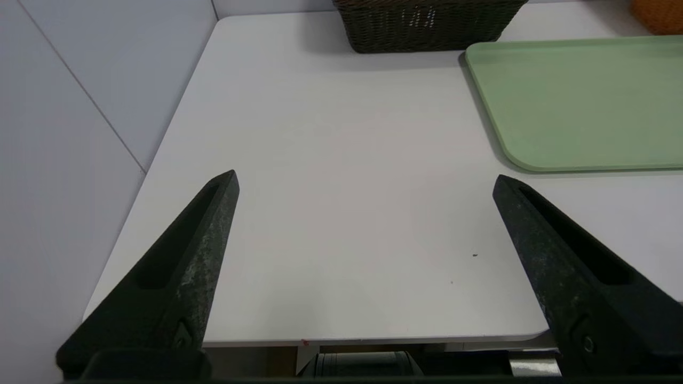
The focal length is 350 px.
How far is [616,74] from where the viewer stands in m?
0.480

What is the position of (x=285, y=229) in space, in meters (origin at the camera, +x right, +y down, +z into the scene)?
(-0.057, 0.035, 0.350)

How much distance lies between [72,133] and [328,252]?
25.7cm

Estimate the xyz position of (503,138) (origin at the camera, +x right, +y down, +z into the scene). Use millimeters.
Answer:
(192, -66, 403)

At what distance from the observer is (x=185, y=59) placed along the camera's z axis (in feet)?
1.737

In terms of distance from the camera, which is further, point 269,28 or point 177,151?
point 269,28

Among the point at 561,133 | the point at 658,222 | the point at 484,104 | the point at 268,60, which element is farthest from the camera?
the point at 268,60

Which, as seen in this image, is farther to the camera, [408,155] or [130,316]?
[408,155]

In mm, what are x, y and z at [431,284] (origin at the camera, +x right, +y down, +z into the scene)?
(80, 80, 305)

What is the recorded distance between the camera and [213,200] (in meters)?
0.104

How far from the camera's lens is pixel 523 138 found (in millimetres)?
410

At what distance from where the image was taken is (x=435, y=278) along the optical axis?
30.8 centimetres

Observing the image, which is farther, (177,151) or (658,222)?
(177,151)

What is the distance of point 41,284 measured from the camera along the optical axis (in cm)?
26.9

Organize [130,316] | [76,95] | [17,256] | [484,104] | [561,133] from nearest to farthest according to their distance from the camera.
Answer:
1. [130,316]
2. [17,256]
3. [76,95]
4. [561,133]
5. [484,104]

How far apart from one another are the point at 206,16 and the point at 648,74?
0.701 m

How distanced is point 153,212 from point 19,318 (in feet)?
0.479

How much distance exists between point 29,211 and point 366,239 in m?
0.277

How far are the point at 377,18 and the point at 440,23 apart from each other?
9.5cm

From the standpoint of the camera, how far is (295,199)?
1.227 feet

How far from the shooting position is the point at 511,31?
574 millimetres

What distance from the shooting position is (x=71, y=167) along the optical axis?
0.999 ft

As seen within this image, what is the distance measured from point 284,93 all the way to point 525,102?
330 mm
